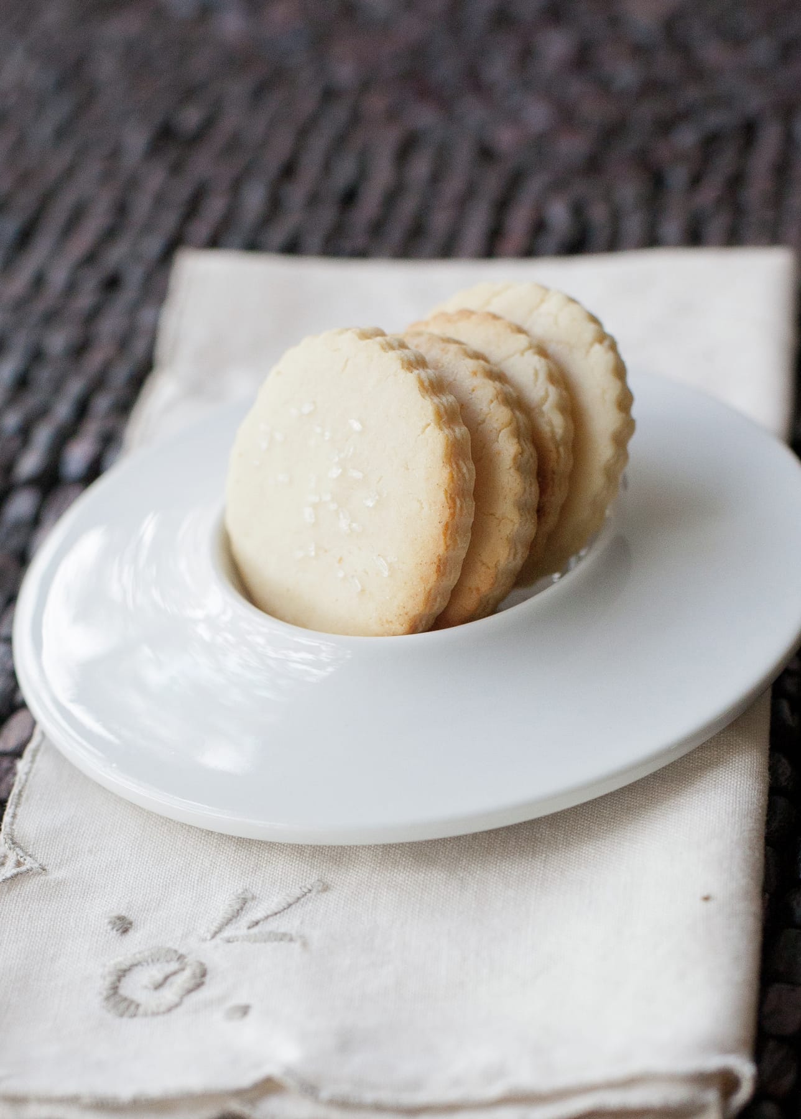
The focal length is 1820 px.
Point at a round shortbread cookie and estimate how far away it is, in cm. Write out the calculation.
Location: (350, 489)
Endpoints: (350, 632), (352, 330)
Apparent span = √((352 − 350)² + (632 − 330)²) = 302 px
Real span ≈ 5.5 cm
Distance from the camera = focal length × real span / apparent span = 1820 × 5.5 / 302 = 33.1 cm
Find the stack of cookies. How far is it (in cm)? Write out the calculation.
Location: (426, 464)
Endpoints: (239, 565), (621, 360)
Apparent span = √((621 − 239)² + (565 − 360)²) = 434 px
Real span ≈ 8.0 cm
Distance from the camera = focal length × real span / apparent span = 1820 × 8.0 / 434 = 33.5 cm
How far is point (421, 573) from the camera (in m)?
0.32
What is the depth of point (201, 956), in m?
0.30
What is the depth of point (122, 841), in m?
0.32
